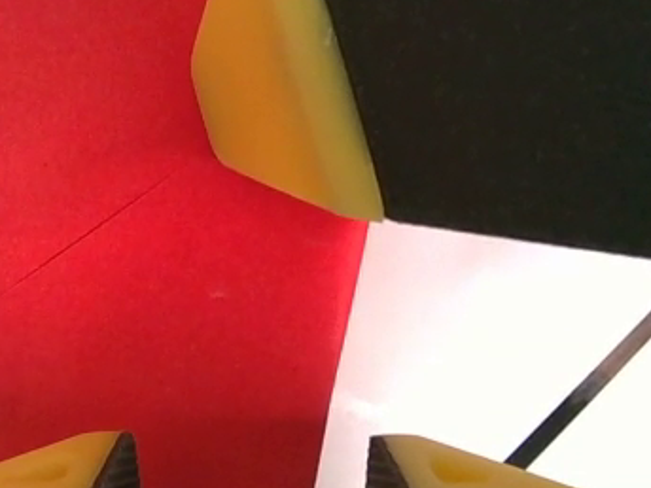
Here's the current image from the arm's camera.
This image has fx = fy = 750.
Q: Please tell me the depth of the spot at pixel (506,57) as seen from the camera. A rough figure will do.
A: around 2 inches
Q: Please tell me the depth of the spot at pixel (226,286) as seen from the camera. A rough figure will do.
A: around 5 inches
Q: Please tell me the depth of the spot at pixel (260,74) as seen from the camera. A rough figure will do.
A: around 3 inches
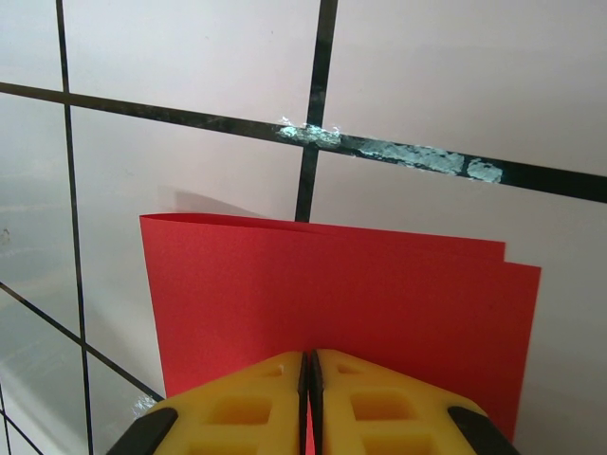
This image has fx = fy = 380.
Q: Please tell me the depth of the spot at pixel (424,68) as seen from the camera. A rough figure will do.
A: around 3 inches
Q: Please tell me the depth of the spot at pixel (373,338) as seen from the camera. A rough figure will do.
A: around 3 inches
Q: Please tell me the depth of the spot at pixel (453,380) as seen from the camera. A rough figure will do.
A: around 3 inches
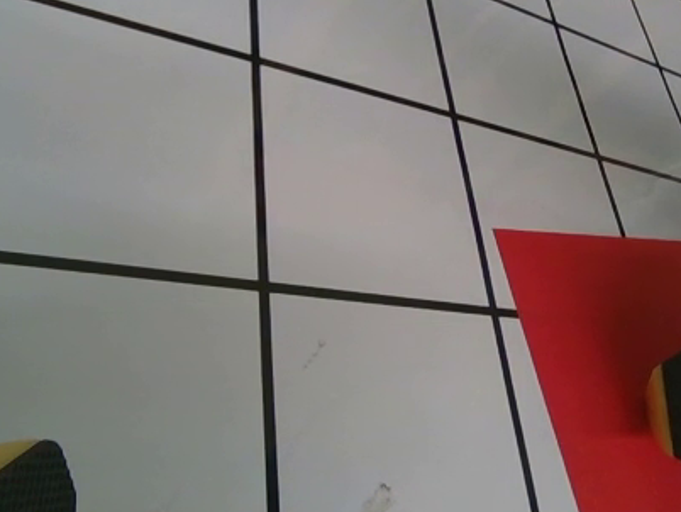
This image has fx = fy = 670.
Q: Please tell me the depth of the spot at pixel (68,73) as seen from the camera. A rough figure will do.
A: around 9 inches
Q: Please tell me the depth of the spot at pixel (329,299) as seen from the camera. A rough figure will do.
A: around 9 inches
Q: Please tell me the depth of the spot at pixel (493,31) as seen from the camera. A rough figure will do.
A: around 14 inches
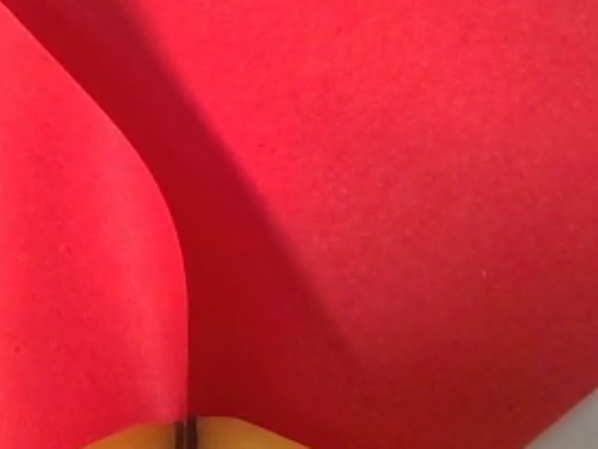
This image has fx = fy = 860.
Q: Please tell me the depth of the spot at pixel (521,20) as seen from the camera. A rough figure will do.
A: around 4 inches
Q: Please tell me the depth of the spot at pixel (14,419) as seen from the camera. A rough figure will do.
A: around 4 inches
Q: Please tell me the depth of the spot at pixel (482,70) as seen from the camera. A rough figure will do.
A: around 4 inches
